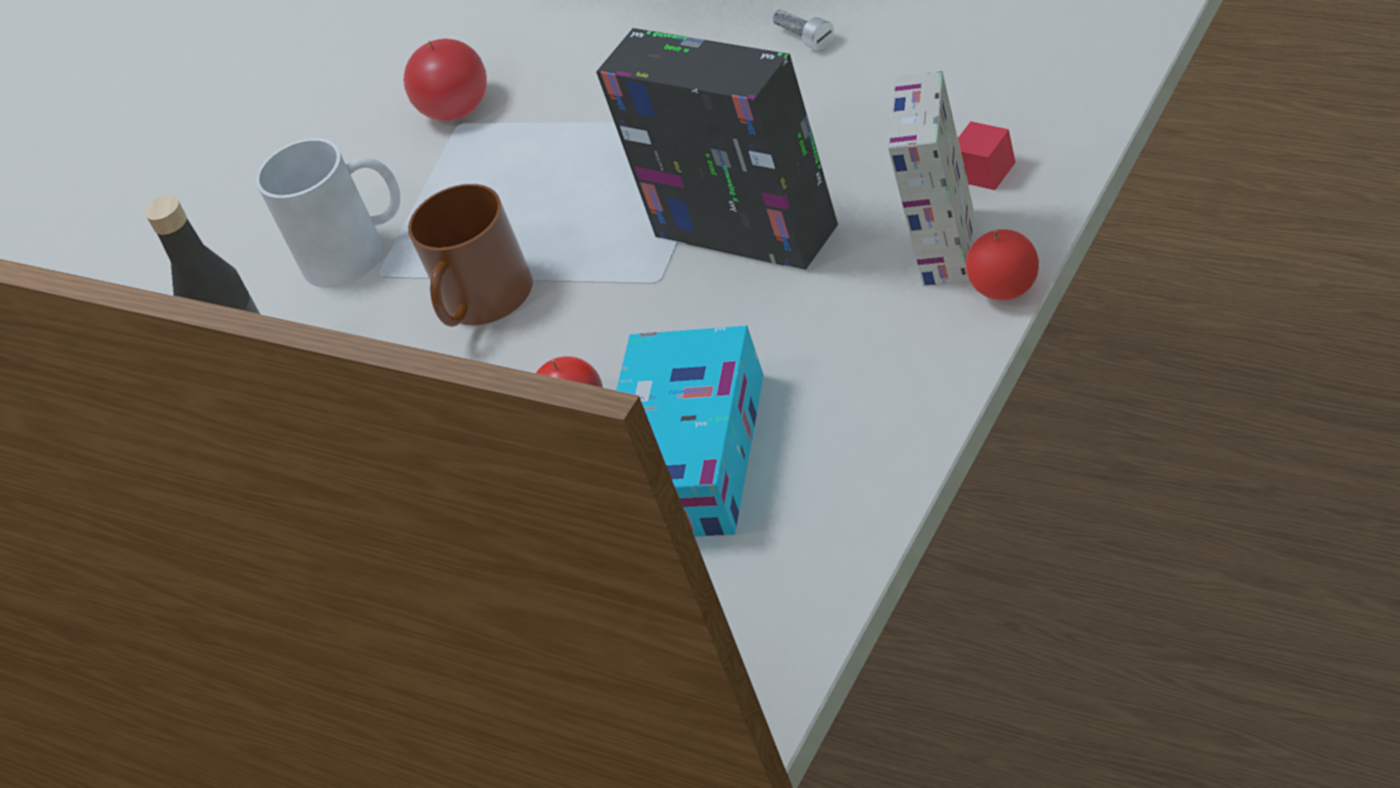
Euclidean distance the surface at (151, 277) to the block at pixel (986, 154) - 83 cm
the block at pixel (986, 154) distance to camera - 196 cm
Euclidean distance the mug at pixel (474, 266) to the box at pixel (931, 177) - 42 cm
depth to the mug at pixel (474, 266) - 199 cm
range to the surface at (715, 524) - 178 cm
